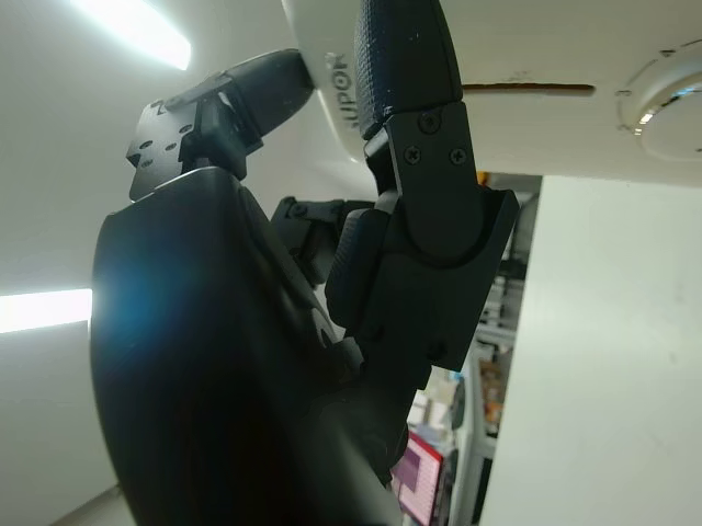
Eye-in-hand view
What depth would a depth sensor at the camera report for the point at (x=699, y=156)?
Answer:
8.5 cm
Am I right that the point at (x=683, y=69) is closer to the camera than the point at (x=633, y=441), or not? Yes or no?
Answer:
yes
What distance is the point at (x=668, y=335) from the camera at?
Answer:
15.3 cm
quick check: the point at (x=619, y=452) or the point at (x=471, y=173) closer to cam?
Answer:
the point at (x=471, y=173)
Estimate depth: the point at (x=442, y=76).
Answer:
7.2 cm
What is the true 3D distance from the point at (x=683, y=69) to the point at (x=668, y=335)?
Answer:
13.6 cm
